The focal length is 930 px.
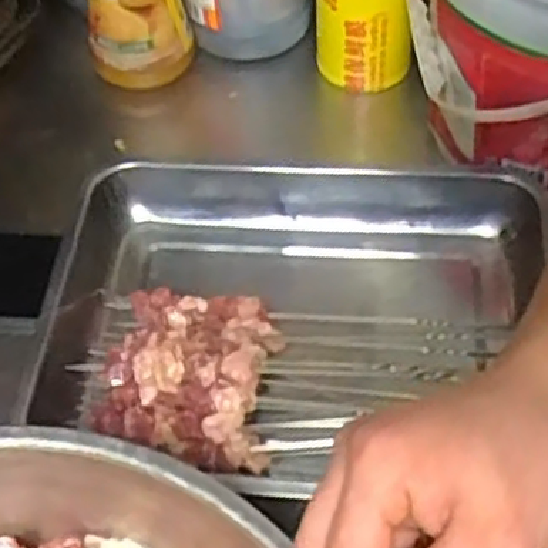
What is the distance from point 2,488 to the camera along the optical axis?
49.6 centimetres

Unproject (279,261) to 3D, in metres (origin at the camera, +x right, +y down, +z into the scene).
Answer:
(0.005, -0.011, 0.745)

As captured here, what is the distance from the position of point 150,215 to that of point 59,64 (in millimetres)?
246

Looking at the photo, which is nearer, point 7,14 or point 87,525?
point 87,525

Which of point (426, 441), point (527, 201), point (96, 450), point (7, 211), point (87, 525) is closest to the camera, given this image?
point (426, 441)

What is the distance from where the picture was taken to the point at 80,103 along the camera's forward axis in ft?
2.780

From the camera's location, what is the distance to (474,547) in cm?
31.1

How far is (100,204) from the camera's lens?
28.93 inches

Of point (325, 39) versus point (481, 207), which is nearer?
point (481, 207)

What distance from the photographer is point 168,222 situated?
75.0 cm

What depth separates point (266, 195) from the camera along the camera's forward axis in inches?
29.01

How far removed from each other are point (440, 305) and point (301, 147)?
9.91 inches

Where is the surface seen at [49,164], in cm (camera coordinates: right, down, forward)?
(-19.7, -9.7, 80.7)

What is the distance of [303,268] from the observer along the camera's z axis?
2.435 feet

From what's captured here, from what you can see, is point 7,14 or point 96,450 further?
point 7,14

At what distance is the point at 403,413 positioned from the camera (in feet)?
1.082

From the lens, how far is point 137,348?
2.021 ft

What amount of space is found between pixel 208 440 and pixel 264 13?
42.1cm

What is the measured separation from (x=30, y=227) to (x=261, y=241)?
7.67 inches

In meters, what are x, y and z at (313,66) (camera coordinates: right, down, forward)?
(0.038, -0.200, 0.879)

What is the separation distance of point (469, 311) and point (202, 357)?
9.08 inches

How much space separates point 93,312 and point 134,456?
267 millimetres

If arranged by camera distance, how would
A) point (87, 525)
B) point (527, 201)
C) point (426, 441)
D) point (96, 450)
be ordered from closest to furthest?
point (426, 441), point (96, 450), point (87, 525), point (527, 201)
